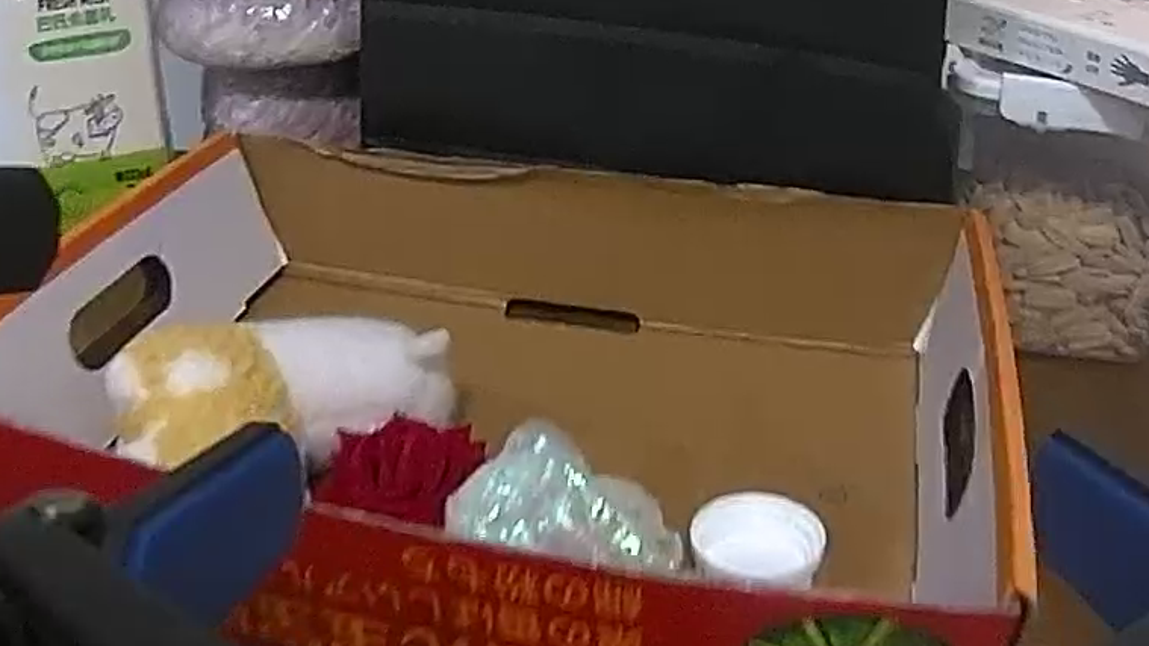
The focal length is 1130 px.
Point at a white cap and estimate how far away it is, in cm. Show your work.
Pixel: (757, 539)
Endpoints: (687, 531), (827, 546)
Apparent size = sqrt((827 - 687)^2 + (546 - 531)^2) = 141 px
Physical size: about 4.3 cm
Distance = focal length * physical size / apparent size = 1130 * 4.3 / 141 = 34.5 cm
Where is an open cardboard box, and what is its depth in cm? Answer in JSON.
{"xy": [609, 260], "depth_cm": 47.0}
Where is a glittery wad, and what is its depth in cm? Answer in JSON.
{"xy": [553, 492], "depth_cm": 28.1}
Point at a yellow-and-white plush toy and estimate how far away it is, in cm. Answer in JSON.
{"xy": [258, 380], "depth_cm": 33.7}
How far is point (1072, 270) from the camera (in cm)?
44.8
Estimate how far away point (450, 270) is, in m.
0.489
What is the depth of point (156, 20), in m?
0.502
